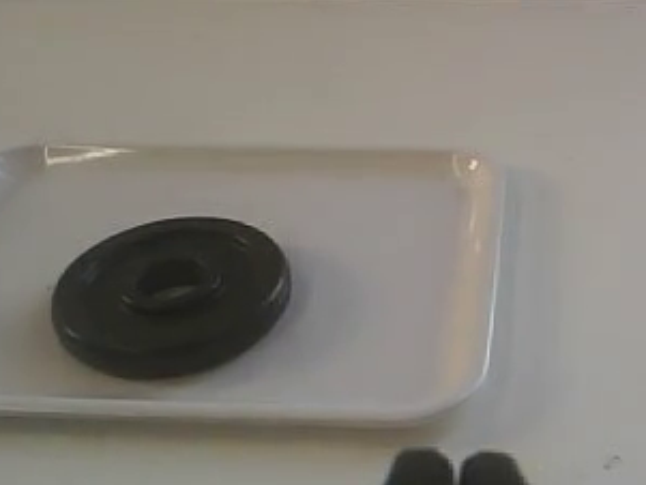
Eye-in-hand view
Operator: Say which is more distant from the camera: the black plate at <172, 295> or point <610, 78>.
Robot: Point <610, 78>
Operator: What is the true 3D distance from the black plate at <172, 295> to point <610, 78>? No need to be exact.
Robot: ~320 millimetres
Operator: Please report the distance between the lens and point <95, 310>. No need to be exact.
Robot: ~441 millimetres
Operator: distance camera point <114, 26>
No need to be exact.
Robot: ~760 millimetres
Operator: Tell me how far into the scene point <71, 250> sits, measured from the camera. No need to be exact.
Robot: ~517 millimetres
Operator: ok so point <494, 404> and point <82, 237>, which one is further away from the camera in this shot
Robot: Point <82, 237>
